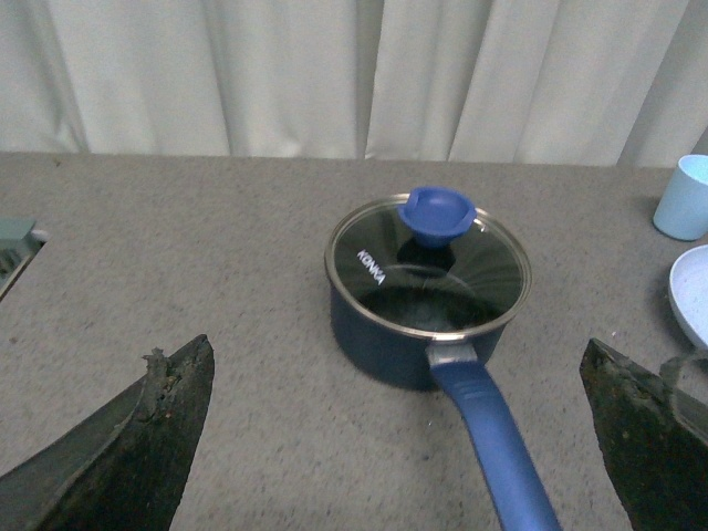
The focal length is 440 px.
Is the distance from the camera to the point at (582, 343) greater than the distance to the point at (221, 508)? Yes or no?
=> yes
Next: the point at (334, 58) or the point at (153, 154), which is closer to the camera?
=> the point at (334, 58)
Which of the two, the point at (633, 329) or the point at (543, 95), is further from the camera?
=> the point at (543, 95)
